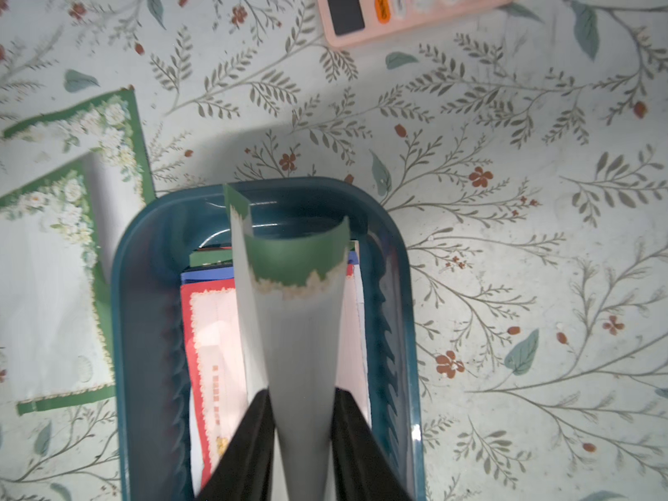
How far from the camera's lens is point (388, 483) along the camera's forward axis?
0.207ft

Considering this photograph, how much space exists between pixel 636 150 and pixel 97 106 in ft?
1.31

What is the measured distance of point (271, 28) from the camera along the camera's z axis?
0.686 feet

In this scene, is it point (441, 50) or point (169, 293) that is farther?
point (441, 50)

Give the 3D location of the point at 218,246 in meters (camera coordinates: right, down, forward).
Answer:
(-0.087, -0.003, 0.203)

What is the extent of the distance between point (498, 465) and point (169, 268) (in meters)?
0.27

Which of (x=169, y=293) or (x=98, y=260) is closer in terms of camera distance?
(x=169, y=293)

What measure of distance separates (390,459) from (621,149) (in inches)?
9.84

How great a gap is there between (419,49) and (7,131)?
343 mm

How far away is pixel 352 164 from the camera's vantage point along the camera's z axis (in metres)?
0.21

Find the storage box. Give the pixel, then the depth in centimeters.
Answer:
[135,304], 15.9 centimeters

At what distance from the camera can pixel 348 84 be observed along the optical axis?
0.21m

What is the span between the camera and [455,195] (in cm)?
21.2

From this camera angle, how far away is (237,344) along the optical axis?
19.6 cm

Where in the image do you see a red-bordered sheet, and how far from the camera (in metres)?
(212,330), 0.195 metres

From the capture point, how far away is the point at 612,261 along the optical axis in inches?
8.38

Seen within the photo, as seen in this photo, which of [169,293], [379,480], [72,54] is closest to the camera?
[379,480]

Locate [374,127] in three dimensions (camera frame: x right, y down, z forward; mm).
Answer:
(29, -85, 211)

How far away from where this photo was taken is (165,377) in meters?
0.18
